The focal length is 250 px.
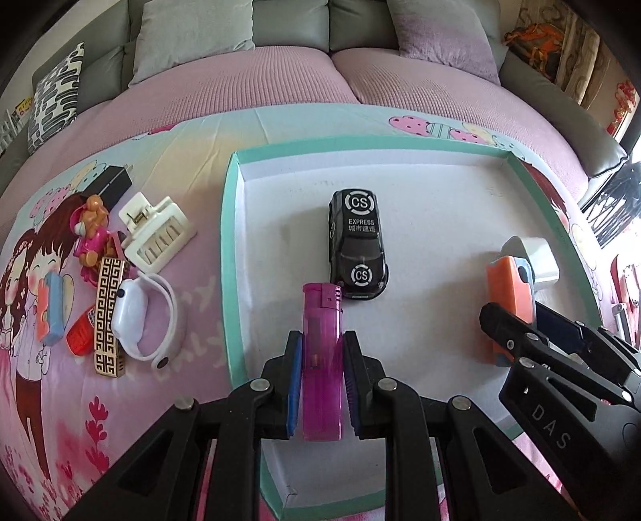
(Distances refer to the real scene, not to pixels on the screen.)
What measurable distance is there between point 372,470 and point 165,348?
0.136 metres

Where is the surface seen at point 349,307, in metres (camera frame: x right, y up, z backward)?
(0.017, -0.019, -0.143)

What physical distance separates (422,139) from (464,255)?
10.7cm

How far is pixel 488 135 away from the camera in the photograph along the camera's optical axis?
0.259 m

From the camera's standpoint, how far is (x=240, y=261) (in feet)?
0.495

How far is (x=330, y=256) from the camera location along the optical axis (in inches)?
5.88

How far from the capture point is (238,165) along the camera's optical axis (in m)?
0.168

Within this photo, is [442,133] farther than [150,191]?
Yes

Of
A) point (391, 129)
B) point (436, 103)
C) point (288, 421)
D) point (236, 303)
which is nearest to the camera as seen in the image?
point (288, 421)

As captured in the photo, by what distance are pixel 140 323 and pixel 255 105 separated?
1.049ft

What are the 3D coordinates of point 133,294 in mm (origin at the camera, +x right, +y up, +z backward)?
(-118, -12, -124)

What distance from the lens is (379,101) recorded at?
0.334m

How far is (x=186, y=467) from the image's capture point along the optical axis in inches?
1.73

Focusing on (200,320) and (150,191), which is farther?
(150,191)

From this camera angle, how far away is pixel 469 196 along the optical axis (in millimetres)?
187

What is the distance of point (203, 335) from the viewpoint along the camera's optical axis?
0.453 feet

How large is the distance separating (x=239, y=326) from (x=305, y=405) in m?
0.051
